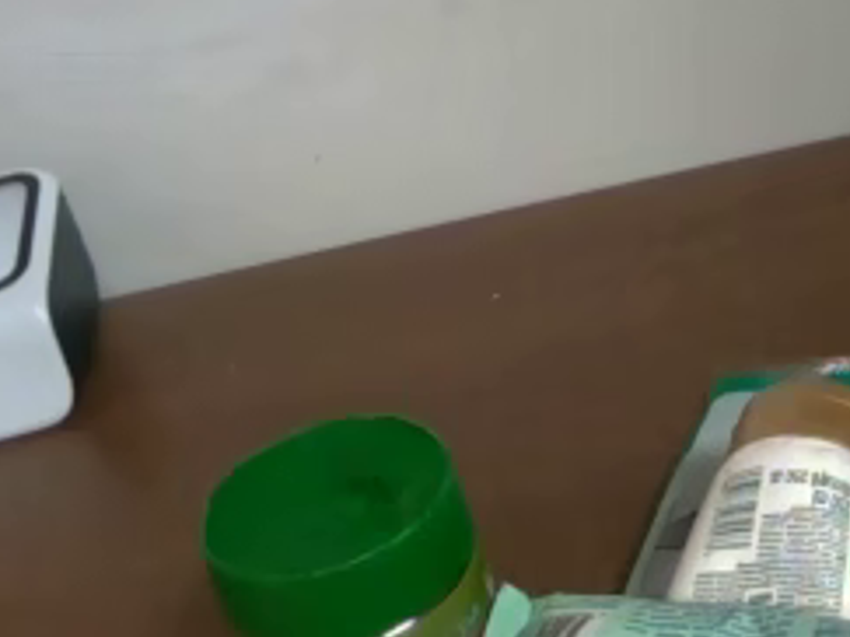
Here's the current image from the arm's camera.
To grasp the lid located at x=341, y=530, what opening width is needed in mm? 61 mm
